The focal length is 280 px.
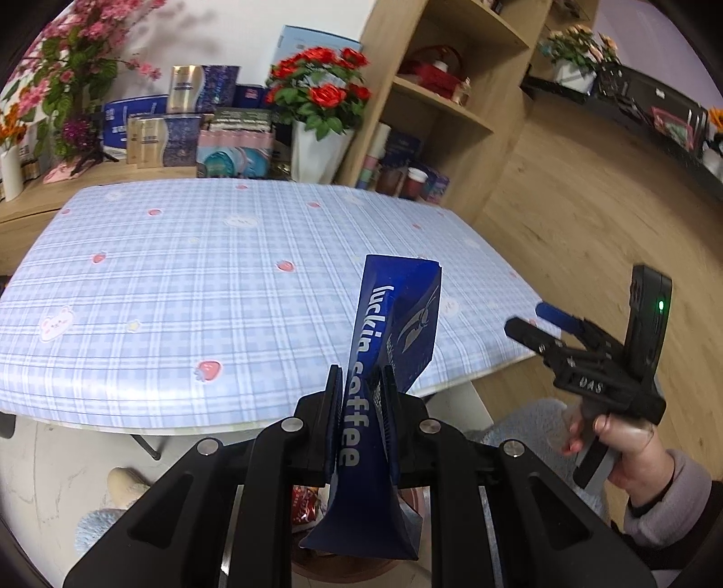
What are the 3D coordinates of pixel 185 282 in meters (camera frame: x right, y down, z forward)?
(-0.235, -0.025, 0.324)

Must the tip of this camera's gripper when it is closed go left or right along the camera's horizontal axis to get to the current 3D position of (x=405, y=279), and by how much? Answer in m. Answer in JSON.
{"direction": "right", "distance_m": 0.024}

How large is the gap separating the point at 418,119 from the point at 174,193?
949 millimetres

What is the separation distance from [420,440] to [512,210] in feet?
3.25

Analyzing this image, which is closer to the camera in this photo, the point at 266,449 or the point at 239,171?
the point at 266,449

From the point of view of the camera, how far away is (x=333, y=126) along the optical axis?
1.830ft

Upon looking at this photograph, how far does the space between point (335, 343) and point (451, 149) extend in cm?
93.9

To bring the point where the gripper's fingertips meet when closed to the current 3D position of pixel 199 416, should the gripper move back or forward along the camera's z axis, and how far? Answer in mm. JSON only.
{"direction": "forward", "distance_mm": 95}

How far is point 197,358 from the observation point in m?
0.26

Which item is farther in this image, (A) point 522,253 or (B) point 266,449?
(A) point 522,253

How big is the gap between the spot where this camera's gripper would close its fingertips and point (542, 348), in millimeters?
140

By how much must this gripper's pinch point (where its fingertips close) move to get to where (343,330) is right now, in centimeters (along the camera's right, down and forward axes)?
(-2.1, 0.4, 22.6)

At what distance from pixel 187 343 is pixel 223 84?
0.77 m

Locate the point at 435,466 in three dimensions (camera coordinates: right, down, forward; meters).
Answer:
(0.021, 0.045, 0.064)

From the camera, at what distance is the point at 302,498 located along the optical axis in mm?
464

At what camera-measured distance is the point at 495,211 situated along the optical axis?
2.966 ft

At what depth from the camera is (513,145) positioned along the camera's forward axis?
0.78 meters

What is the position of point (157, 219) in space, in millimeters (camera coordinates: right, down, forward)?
(-374, -151, 399)

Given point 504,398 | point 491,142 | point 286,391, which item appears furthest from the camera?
point 504,398

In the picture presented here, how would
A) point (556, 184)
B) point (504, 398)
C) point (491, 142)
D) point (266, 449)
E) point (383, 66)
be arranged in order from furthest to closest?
point (504, 398) > point (491, 142) > point (556, 184) > point (383, 66) > point (266, 449)

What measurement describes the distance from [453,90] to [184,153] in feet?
2.99

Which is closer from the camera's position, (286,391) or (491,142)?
(286,391)

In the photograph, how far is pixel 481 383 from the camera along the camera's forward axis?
3.211 feet

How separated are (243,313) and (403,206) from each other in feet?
2.00

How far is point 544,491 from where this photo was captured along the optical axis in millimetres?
46

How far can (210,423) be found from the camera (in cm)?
22.9

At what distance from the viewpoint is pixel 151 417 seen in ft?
0.66
